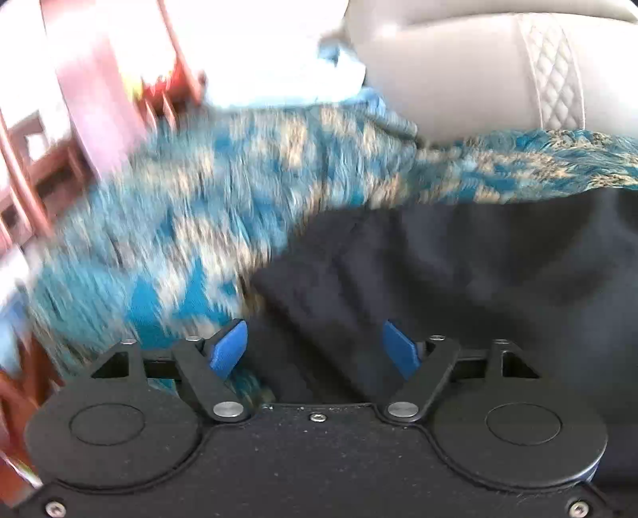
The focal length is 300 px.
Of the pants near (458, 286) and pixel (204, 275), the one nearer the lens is the pants near (458, 286).
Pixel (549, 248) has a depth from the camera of 16.2 cm.
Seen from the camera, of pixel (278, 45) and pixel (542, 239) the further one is pixel (278, 45).
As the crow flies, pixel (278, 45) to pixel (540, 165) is 84.3 cm.
